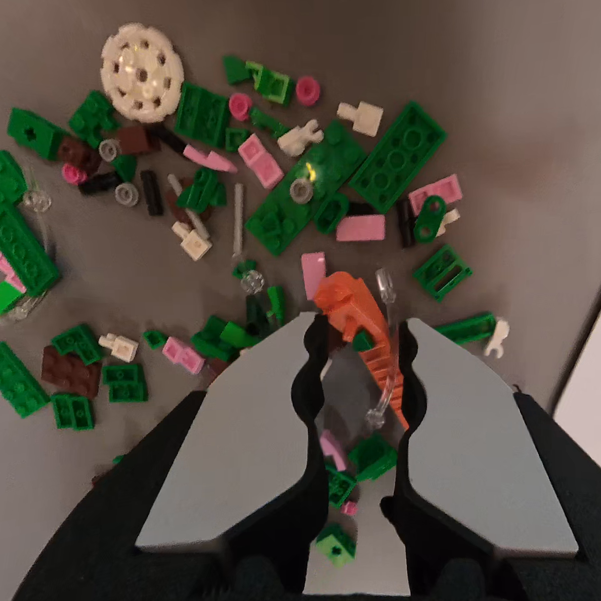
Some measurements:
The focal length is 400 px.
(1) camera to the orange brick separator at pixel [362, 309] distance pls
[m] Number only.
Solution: 0.135
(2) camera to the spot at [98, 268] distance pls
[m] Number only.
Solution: 0.178
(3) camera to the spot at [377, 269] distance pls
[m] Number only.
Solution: 0.147
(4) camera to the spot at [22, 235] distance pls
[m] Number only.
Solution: 0.177
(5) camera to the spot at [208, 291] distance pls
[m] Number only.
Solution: 0.167
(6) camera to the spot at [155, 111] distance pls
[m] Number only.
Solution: 0.156
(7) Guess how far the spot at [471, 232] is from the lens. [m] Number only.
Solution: 0.136
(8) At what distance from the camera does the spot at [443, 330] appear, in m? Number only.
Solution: 0.137
